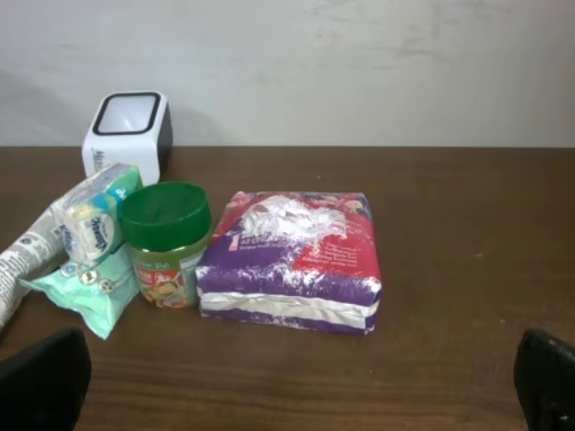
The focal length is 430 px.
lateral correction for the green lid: Left
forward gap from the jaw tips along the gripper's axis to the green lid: 208 millimeters
